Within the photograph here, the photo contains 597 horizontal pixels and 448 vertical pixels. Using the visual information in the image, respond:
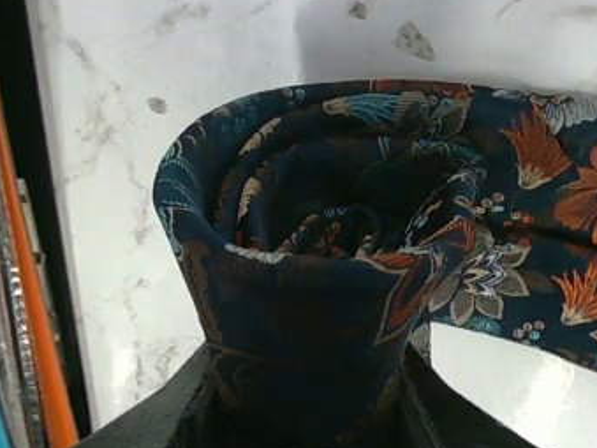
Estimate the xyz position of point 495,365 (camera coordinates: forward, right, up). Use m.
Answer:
(0.215, 0.063, -0.045)

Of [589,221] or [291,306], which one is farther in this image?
[589,221]

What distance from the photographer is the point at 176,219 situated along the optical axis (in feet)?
0.336

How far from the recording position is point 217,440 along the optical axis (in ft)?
0.360

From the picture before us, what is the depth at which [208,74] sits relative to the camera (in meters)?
0.190

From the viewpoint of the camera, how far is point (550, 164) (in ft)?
0.552

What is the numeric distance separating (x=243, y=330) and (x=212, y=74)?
0.107 metres

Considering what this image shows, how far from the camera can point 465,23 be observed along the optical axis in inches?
6.55

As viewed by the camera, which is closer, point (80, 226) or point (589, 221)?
point (589, 221)

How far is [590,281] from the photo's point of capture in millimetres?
178

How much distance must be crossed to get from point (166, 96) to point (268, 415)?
11.5cm

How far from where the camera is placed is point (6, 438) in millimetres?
236

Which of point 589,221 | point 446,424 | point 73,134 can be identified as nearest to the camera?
point 446,424

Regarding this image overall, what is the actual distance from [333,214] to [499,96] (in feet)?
0.169

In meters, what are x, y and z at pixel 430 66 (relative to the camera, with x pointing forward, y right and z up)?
(0.174, 0.033, 0.039)

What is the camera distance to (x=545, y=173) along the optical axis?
0.169 metres

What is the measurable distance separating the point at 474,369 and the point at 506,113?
91 mm

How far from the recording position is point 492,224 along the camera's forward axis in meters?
0.180

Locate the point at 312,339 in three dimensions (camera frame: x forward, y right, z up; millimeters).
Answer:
(97, 2, -16)

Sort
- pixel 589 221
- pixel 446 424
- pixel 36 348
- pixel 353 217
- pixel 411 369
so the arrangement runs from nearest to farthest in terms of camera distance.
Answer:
pixel 446 424
pixel 411 369
pixel 353 217
pixel 589 221
pixel 36 348

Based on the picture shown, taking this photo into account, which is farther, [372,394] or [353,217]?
[353,217]

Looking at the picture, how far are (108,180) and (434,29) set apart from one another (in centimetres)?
10.9

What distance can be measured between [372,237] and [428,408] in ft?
0.171
